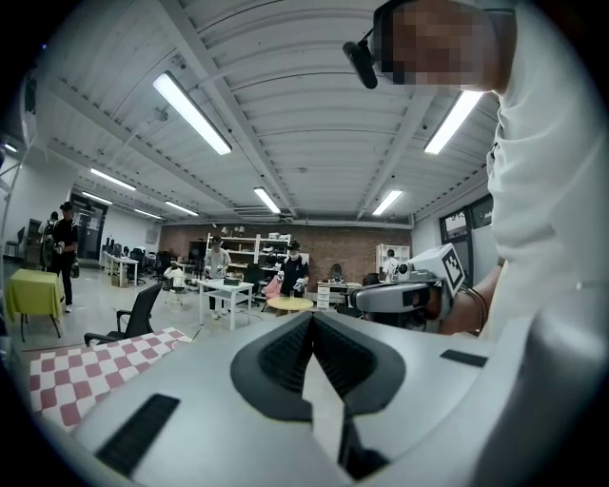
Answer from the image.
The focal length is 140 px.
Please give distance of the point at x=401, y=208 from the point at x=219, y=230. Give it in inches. About 237.5 in apart.
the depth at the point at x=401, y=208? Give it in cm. Maybe 371.4 cm.
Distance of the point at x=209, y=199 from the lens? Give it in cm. The depth is 381.3 cm.
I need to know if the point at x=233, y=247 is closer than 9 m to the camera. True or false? true
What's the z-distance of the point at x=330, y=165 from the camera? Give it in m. About 2.359 m.
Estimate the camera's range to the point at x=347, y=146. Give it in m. 1.844 m or so.
